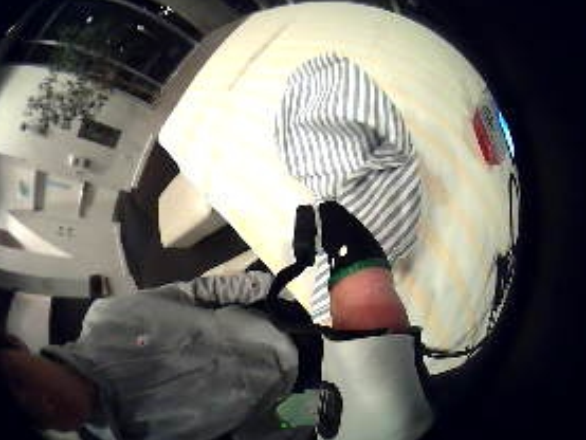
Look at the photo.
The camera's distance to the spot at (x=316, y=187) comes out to 22.6 cm.
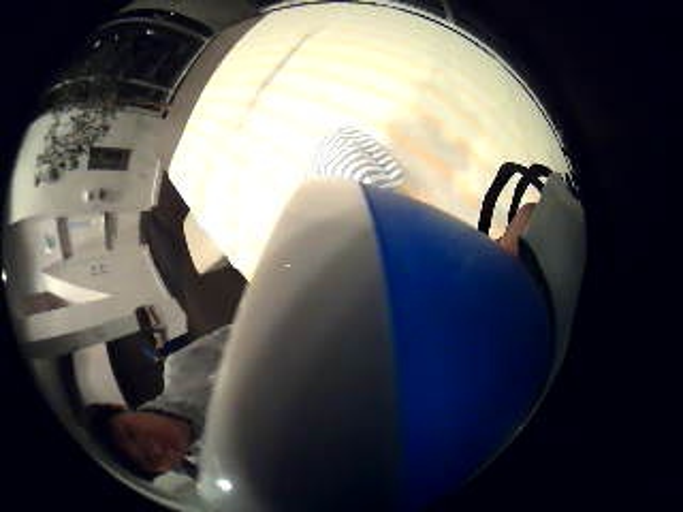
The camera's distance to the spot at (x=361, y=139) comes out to 18.5 cm.
